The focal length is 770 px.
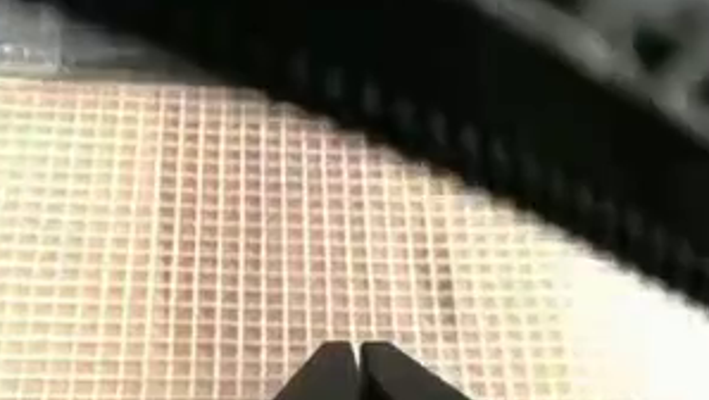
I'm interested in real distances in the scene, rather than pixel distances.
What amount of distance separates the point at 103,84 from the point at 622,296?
0.103 metres

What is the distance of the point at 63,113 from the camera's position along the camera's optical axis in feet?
0.454

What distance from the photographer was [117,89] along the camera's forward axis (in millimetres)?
143

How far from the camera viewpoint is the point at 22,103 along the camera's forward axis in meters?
0.137

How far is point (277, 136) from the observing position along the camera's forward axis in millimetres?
145

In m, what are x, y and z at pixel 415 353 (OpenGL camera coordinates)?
(0.010, -0.026, -0.128)

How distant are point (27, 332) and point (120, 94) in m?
0.048

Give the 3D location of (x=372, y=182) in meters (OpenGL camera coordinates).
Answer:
(0.003, 0.003, -0.143)

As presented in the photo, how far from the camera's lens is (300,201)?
13.9 cm

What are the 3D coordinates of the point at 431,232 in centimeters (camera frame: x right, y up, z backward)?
(1.4, -0.6, -14.0)

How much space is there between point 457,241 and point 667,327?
0.040m

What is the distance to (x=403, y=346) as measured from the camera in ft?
0.420

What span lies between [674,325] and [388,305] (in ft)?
0.169

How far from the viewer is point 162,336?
4.78 inches

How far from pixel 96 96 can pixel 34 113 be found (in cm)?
1.1

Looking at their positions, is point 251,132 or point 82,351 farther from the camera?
point 251,132

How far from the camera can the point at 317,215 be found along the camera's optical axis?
0.138 metres

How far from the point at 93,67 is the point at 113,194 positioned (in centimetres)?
2.7

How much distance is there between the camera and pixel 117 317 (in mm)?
122
